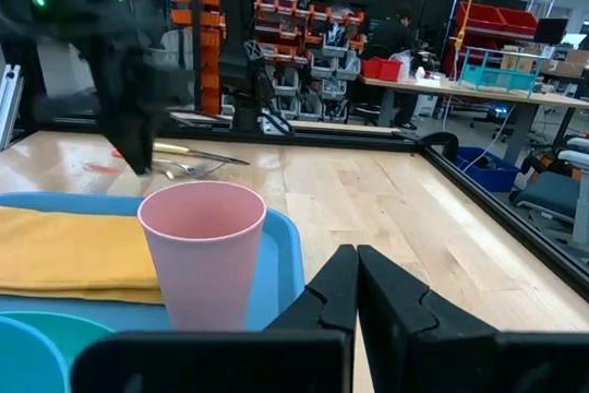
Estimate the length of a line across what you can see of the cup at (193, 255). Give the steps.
Real span: about 6.4 cm
Opposite edges: (152, 255), (256, 255)
Apparent span = 256 - 152 = 104 px
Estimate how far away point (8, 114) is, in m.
0.51
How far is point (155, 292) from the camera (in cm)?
29.4
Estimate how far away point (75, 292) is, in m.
0.28
